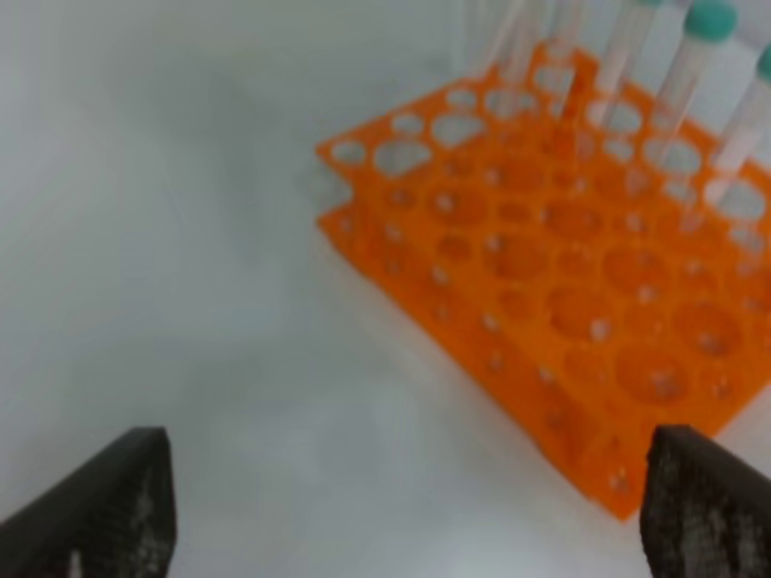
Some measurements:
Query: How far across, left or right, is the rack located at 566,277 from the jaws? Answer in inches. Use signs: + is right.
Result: 3.2
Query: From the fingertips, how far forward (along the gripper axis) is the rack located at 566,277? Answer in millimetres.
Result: 192
